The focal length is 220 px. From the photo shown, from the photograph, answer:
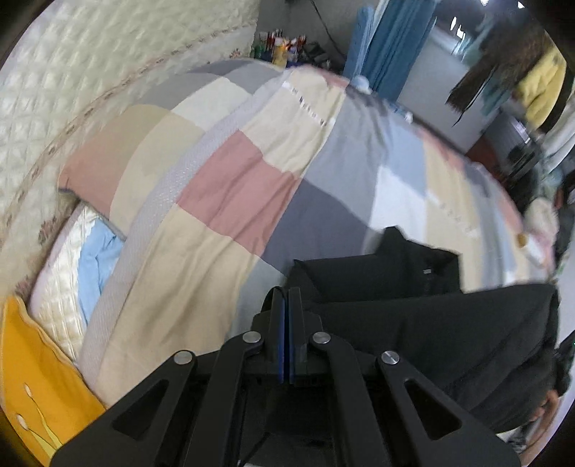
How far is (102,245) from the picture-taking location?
0.294 m

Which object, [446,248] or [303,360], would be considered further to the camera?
[446,248]

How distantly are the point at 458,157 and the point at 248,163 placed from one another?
0.765 meters

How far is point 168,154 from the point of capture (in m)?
0.304

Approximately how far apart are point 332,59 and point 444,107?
139.1 cm

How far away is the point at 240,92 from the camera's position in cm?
39.4

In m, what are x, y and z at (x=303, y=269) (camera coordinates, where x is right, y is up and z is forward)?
(0.024, -0.043, 0.284)

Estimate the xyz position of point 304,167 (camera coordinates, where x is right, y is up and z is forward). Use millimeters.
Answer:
(39, 136, 421)

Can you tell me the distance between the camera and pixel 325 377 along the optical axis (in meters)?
0.065

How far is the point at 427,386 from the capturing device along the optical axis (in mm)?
49

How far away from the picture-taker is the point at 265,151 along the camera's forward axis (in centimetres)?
40.2

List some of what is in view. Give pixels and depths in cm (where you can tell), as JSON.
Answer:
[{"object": "yellow pillow", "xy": [32, 377]}, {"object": "blue curtain", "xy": [391, 39]}, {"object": "light blue cloth", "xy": [98, 266], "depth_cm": 28.2}, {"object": "quilted cream headboard", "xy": [72, 89]}, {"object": "black garment", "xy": [431, 323]}, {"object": "patchwork duvet", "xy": [234, 187], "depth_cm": 35.5}]

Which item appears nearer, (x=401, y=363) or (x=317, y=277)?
(x=401, y=363)

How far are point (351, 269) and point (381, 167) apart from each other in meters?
0.290

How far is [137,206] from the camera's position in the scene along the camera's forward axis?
282 mm

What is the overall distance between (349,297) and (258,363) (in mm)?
255

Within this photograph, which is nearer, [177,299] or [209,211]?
[177,299]

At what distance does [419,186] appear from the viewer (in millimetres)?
483
